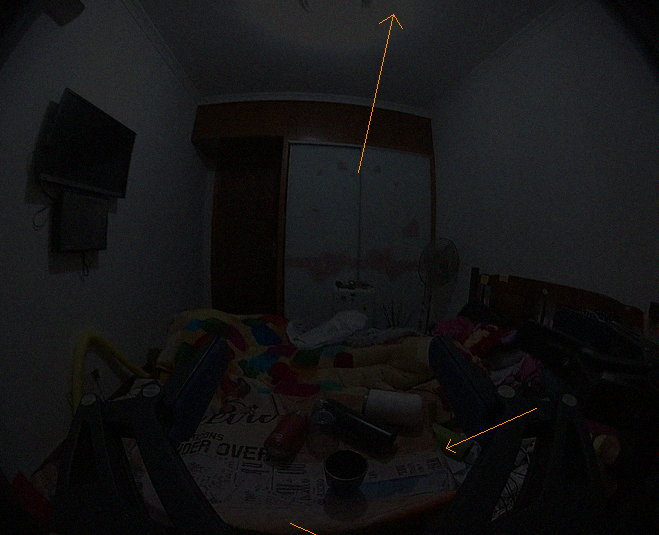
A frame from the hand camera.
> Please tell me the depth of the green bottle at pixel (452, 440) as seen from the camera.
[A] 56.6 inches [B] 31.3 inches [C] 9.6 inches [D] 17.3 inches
D
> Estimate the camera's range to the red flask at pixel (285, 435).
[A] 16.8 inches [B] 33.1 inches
A
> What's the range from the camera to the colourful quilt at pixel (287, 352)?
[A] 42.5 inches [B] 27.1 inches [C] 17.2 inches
A
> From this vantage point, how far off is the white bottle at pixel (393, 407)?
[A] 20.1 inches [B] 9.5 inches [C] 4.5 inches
A
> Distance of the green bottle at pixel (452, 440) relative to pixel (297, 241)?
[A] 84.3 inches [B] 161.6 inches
A
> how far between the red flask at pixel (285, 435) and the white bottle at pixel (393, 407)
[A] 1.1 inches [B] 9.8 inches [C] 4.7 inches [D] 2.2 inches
B
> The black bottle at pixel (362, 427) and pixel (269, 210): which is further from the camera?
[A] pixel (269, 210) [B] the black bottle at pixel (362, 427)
A
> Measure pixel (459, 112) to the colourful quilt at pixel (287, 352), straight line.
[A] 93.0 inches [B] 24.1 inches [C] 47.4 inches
A
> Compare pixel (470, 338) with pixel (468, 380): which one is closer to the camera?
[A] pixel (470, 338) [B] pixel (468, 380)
B
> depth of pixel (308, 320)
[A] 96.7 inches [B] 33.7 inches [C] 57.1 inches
A
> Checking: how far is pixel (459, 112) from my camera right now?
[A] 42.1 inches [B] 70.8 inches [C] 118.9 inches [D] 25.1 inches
B
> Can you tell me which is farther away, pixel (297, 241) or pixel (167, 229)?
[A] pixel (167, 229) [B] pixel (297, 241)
B
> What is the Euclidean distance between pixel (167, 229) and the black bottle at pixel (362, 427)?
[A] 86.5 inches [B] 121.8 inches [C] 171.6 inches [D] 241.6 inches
A
